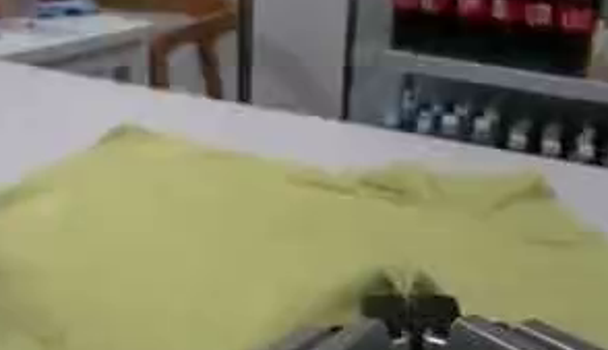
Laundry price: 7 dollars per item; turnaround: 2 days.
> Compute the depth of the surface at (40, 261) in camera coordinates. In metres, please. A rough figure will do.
Roughly 0.49 meters.
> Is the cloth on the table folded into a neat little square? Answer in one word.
No
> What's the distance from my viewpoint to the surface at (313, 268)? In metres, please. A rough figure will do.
Close to 0.49 meters.
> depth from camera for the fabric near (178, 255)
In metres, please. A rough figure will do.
It's about 0.50 meters away.
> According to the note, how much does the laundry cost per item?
The laundry costs 7 dollars per item.
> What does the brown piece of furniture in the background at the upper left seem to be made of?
It seems to be made of wood.
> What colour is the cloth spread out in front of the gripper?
The cloth is yellow-green.
